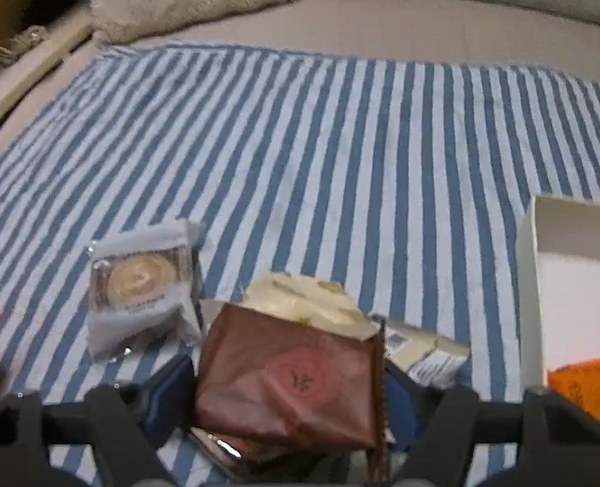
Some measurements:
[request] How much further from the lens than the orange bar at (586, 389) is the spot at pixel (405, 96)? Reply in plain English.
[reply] The front-to-back separation from the orange bar at (586, 389) back to the spot at pixel (405, 96) is 0.232 m.
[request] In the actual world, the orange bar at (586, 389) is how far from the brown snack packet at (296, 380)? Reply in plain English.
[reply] A straight line from the orange bar at (586, 389) to the brown snack packet at (296, 380) would be 0.169 m long.
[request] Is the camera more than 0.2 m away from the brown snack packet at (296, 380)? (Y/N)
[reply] N
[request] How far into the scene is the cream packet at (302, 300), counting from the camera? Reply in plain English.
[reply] From the lens, the cream packet at (302, 300) is about 0.219 m away.
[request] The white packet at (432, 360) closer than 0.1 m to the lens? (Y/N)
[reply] N
